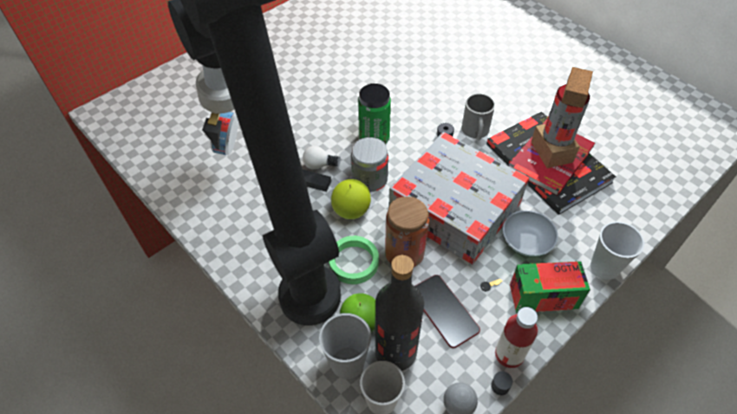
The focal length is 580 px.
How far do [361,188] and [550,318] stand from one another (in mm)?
439

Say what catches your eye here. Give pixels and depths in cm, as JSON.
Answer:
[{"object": "cup", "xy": [382, 386], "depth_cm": 100.2}, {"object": "bulb", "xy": [319, 158], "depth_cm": 126.7}, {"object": "cap", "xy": [501, 383], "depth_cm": 98.1}]

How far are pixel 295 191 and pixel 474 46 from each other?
0.904 m

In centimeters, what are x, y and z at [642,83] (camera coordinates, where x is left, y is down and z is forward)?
(-69.1, -31.1, 146.3)

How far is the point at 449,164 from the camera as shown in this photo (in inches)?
47.03

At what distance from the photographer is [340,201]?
116.9 centimetres

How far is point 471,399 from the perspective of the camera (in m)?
0.943

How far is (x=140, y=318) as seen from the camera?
71.33 inches

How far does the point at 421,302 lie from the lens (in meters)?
0.887

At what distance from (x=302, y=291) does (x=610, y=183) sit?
720 mm

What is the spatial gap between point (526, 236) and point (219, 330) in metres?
1.029

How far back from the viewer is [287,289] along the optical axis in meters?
1.084

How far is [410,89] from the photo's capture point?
145.6cm

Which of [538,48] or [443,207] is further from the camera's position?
[538,48]

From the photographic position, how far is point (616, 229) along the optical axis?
1099mm

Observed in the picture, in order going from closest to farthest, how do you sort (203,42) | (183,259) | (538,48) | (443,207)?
(203,42) < (443,207) < (538,48) < (183,259)

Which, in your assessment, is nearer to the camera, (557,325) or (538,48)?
(557,325)

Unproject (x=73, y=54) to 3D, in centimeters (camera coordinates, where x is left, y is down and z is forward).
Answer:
(67.3, -34.7, 133.6)
